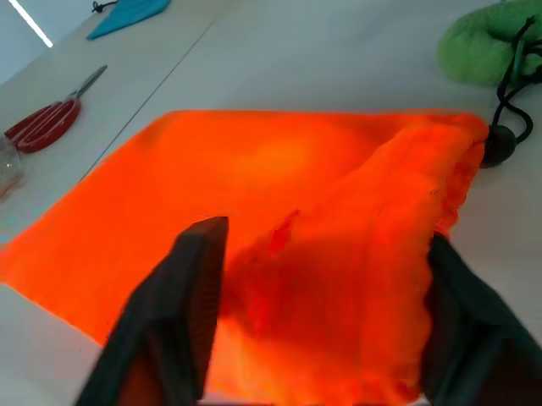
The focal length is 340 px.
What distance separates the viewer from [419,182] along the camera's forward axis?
0.087 meters

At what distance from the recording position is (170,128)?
0.200 m

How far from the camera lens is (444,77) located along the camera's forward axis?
19.7 cm

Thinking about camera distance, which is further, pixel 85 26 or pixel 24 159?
pixel 85 26

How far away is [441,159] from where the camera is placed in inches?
3.86

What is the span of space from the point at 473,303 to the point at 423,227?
1.9 centimetres

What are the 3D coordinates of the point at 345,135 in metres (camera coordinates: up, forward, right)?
(0.028, 0.139, 0.031)

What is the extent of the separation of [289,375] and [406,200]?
0.165ft

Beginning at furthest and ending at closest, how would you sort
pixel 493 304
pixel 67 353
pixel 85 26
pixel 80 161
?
pixel 85 26, pixel 80 161, pixel 67 353, pixel 493 304

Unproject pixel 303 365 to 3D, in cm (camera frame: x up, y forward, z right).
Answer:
(-3.7, 7.6, 0.7)

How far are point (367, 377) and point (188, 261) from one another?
0.145 feet

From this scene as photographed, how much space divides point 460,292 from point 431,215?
0.020 meters

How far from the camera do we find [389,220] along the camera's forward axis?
79 mm

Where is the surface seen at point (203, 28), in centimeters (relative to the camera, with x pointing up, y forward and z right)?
(21.3, 40.4, -8.1)

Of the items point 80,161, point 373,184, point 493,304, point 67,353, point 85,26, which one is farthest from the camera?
point 85,26

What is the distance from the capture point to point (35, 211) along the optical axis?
10.08 inches

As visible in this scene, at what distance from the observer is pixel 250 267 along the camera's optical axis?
0.093 m

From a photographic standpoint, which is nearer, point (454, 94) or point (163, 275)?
point (163, 275)

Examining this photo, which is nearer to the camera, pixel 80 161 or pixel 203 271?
pixel 203 271

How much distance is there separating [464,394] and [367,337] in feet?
0.064

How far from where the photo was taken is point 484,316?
60 millimetres

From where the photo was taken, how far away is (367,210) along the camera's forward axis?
86 mm

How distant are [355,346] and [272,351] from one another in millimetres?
21
